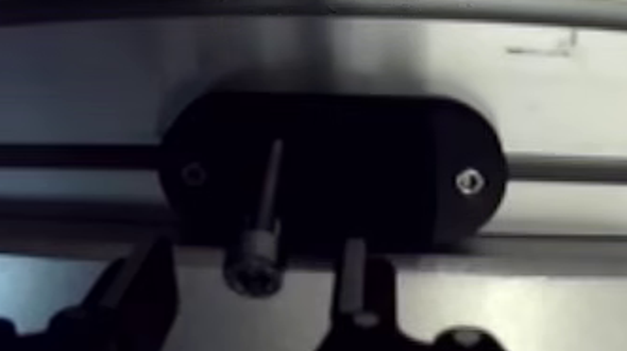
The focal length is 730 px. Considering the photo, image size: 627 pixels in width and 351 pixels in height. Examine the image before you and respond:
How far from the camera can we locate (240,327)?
0.24 m

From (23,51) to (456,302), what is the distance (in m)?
0.16

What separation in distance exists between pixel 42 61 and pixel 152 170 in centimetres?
5.0

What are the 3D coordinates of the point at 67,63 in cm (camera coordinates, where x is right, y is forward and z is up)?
(-7.7, 21.4, 3.5)

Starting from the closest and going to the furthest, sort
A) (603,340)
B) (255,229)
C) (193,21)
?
1. (255,229)
2. (193,21)
3. (603,340)

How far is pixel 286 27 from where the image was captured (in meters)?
0.20

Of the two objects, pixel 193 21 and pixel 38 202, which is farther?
pixel 38 202

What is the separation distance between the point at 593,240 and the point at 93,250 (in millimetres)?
165

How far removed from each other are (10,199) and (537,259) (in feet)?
0.59

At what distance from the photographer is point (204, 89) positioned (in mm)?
213

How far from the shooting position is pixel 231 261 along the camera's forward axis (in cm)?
17.8

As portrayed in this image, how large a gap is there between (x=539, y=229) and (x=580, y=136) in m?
0.03

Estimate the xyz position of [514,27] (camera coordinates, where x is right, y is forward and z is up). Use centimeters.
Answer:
(5.6, 19.4, 4.2)

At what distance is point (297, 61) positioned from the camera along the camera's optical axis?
0.21 metres

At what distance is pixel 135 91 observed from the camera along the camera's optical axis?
0.709ft

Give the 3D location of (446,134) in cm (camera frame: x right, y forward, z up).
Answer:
(3.8, 20.3, 1.2)

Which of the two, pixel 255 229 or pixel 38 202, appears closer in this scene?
pixel 255 229

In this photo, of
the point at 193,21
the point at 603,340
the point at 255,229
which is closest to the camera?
the point at 255,229

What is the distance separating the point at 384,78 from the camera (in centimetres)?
20.6

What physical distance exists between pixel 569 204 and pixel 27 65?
177 mm

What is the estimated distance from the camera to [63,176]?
0.23m

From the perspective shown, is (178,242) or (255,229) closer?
(255,229)

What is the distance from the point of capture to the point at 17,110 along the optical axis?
224mm
